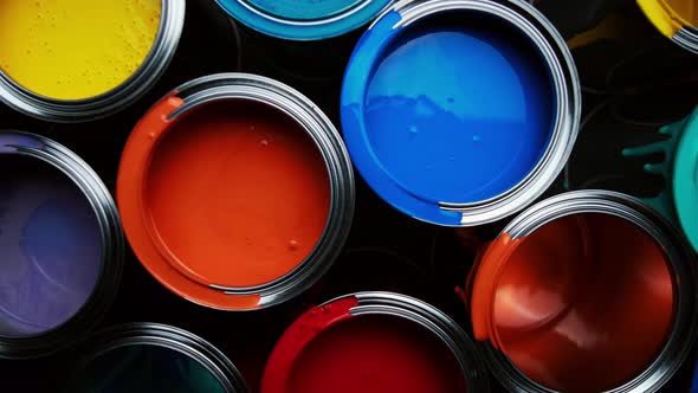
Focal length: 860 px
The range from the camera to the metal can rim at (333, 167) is 23.6 in.
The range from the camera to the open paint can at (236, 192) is 24.5 in.
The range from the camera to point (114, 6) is 24.9 in.
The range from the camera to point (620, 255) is 26.7 in.
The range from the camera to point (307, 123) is 23.5 in.
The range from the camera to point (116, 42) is 24.9 in.
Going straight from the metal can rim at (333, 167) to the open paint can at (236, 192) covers 3.0 in.
